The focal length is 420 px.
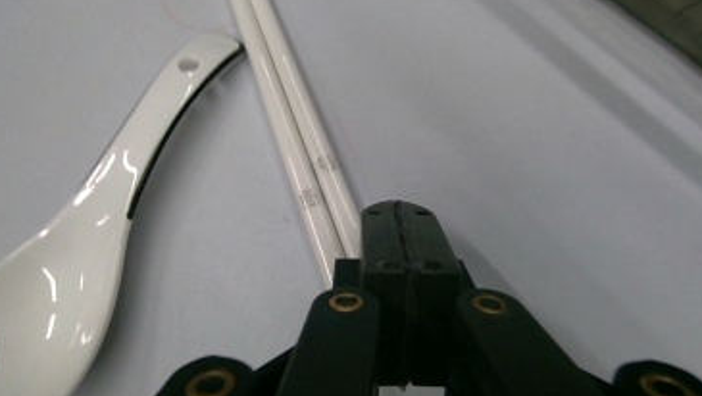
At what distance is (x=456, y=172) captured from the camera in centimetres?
12.4

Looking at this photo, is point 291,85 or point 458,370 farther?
point 291,85

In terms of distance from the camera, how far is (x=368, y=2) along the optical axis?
0.480 ft

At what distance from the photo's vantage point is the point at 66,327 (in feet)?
0.297

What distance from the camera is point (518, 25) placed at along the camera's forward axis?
140 mm

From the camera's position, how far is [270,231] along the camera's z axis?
12.1 cm

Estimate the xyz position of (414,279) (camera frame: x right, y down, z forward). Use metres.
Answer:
(0.011, 0.014, 0.071)

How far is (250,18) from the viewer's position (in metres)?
0.147

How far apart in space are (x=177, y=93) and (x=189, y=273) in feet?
0.198

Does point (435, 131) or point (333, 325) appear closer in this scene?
point (333, 325)

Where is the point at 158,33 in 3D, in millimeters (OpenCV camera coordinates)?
(-68, -58, 147)

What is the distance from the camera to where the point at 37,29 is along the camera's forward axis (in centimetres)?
15.1

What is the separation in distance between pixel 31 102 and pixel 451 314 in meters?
0.152

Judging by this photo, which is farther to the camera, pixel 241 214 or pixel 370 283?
pixel 241 214

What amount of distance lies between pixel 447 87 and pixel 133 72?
0.346ft

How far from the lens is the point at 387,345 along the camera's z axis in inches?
2.79

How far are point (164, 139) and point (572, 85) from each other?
5.10 inches

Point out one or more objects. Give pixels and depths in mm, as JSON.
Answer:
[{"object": "chopsticks", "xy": [295, 125], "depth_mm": 132}]
